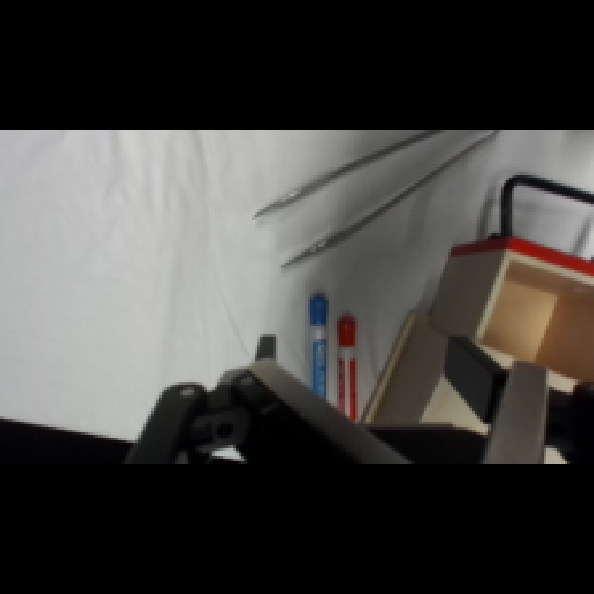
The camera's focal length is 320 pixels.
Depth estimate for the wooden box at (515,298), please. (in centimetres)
30.8
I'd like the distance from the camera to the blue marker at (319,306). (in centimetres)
31.0
